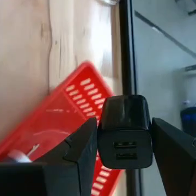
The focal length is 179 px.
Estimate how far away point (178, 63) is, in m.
2.562
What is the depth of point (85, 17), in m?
0.261
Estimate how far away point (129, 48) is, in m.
0.309
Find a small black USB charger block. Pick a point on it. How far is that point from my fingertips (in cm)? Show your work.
Where the fingertips would meet: at (127, 128), depth ≈ 10.9 cm
Small black USB charger block: at (125, 125), depth ≈ 9.9 cm
Forward = object depth - fingertip depth = 9.9 - 10.9 = -1.0 cm
Right of the fingertips ≈ -0.2 cm
Down from the fingertips ≈ -0.3 cm
Distance = √(forward² + right² + down²) = √((-1.0)² + (-0.2)² + (-0.3)²) = 1.1 cm
